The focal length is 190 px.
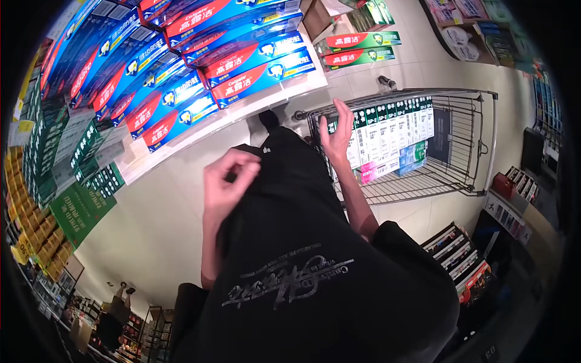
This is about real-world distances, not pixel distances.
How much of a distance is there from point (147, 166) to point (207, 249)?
0.428 m

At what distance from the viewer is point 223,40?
0.245 m

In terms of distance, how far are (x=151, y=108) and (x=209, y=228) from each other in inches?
12.30

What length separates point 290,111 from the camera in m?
1.249

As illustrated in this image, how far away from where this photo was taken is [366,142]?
64.5cm

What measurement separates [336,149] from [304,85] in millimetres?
209

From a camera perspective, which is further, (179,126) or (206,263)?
(179,126)

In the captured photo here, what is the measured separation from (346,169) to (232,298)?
0.368 meters

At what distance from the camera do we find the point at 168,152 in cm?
49.8

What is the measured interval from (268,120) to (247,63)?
101.0cm

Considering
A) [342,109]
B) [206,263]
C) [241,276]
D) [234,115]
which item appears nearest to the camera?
[241,276]

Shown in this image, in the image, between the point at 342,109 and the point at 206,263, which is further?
the point at 342,109

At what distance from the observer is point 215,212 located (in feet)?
0.907

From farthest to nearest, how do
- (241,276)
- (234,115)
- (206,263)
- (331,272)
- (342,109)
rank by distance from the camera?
1. (234,115)
2. (342,109)
3. (206,263)
4. (241,276)
5. (331,272)

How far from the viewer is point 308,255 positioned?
21.5cm

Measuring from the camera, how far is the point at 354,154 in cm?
65.6

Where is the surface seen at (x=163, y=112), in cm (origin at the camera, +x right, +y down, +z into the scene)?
(-28.6, -17.5, 32.9)

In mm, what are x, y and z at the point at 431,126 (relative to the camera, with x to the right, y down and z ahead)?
(713, -312, 681)

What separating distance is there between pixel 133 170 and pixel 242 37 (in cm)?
57.8

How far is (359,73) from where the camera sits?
3.851 ft

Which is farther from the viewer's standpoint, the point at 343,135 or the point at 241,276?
the point at 343,135

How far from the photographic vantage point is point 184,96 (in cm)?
32.1

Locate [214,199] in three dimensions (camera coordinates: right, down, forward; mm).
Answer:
(-111, 16, 267)
